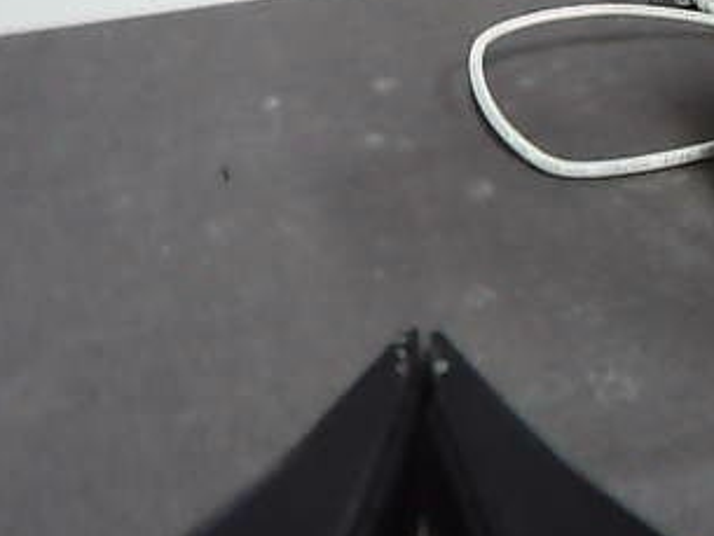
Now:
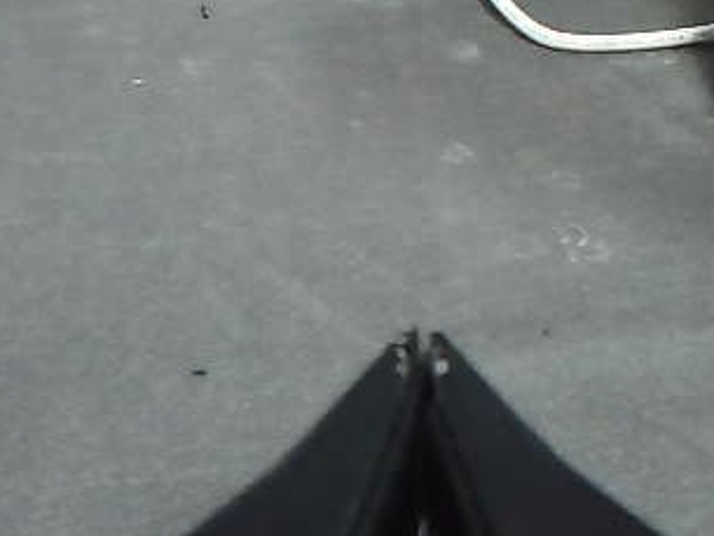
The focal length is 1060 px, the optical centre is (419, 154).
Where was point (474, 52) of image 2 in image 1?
[488, 189]
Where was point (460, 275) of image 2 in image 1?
hidden
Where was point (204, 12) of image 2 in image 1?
[226, 173]
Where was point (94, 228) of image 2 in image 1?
[131, 406]
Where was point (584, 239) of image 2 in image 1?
[610, 375]
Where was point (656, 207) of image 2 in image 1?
[679, 334]
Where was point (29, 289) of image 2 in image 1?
[71, 476]
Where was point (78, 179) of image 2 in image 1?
[113, 356]
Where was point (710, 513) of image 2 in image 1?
out of view
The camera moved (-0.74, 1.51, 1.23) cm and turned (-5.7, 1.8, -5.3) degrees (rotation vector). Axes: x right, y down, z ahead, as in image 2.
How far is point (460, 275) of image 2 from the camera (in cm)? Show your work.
In image 1: hidden, so can't triangulate
Depth ≈ 34.3 cm
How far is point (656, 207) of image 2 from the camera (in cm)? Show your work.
In image 1: (679, 334)
Lens distortion: small
With the camera's turn undone = (679, 334) rotated by (5.7, -1.8, 5.3) degrees = (628, 247)
Disparity in y = 247 − 207 = 40 px
Pixels from centre = 247 − 154 = 93 px
Depth = (focal length × move down − pixels from centre × move ahead) ÷ disparity = (1060 × 1.51 − 93 × 1.23) ÷ 40 = (1600.6 − 114.39) ÷ 40 = 1486.21 ÷ 40 = 37.2 cm
